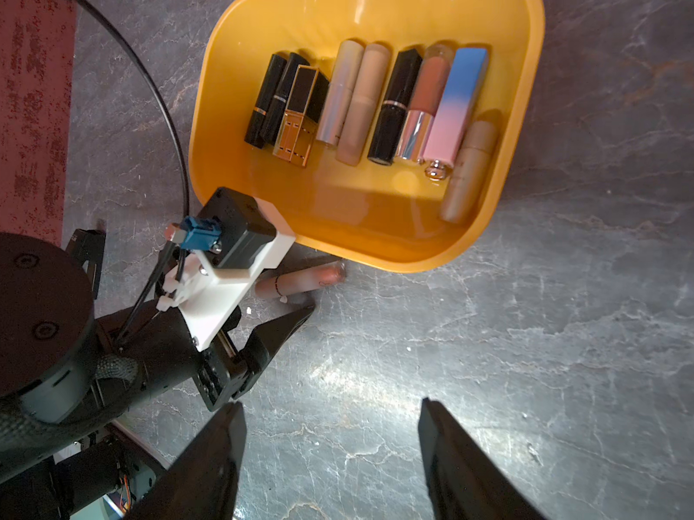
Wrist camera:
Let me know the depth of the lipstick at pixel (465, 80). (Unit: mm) Around 194 mm.
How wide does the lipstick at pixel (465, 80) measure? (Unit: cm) roughly 2 cm
